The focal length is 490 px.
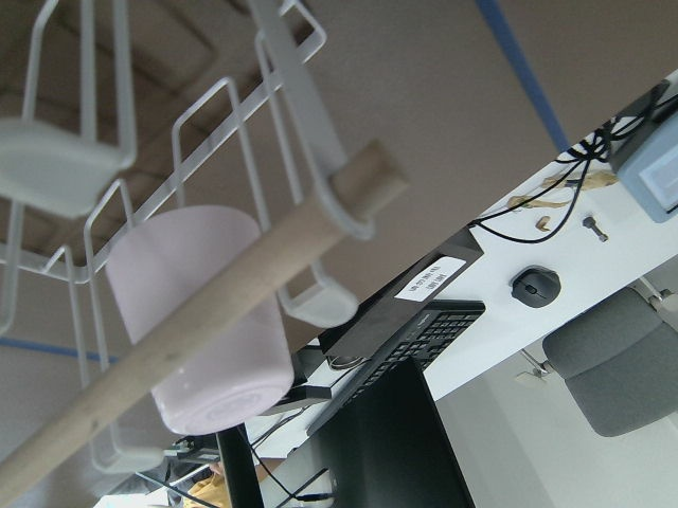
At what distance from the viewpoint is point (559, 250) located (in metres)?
0.77

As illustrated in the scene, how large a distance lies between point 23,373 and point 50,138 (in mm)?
395

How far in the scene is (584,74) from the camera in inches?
13.79

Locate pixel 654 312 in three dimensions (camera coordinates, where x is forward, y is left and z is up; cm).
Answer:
(172.9, -111.1, -21.4)

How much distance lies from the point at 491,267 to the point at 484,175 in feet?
1.21

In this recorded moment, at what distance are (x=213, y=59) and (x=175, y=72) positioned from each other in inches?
0.82

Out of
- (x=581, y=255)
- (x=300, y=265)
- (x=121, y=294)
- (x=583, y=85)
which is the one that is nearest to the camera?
(x=300, y=265)

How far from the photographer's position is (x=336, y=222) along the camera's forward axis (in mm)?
111

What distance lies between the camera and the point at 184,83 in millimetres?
259

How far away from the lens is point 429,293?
606 mm

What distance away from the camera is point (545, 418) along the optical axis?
215.7 cm

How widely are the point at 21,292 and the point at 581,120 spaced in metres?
0.43

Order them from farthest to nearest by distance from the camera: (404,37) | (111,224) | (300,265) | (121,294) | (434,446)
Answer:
(434,446), (111,224), (404,37), (121,294), (300,265)

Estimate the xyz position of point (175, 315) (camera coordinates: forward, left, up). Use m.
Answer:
(0.132, 0.045, -0.017)

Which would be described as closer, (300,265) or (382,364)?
(300,265)

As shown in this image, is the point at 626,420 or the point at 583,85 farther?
the point at 626,420

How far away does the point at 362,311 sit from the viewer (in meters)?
0.59

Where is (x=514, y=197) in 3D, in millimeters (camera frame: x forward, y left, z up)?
(621, -220, 70)

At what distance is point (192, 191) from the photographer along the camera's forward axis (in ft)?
1.04

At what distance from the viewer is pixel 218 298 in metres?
0.13

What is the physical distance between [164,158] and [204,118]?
3.6cm

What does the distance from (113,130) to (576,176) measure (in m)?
0.56

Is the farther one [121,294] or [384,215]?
[384,215]
